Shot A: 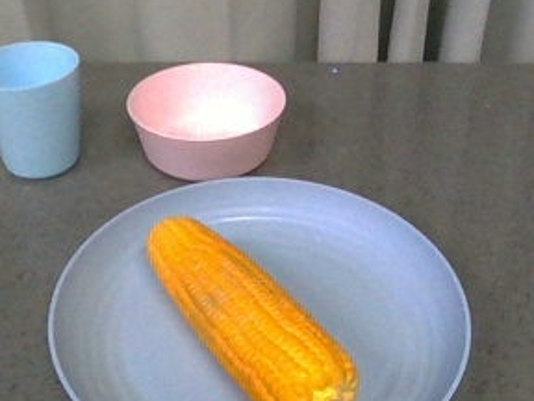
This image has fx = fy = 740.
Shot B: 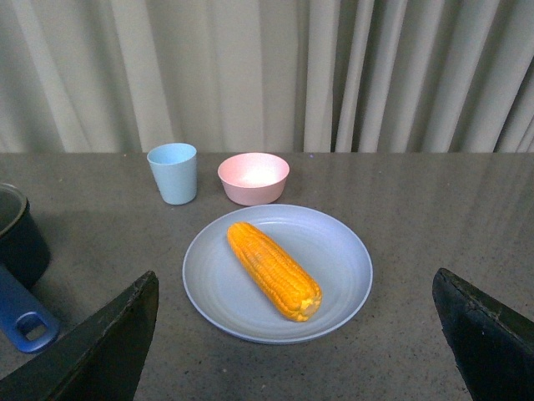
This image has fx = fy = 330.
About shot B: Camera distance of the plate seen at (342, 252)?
17.3 inches

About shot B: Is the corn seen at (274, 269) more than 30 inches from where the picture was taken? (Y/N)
N

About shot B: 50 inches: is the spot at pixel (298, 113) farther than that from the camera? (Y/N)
N

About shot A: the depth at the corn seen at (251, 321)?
14.5 inches

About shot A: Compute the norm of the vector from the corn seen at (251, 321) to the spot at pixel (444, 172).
10.4 inches

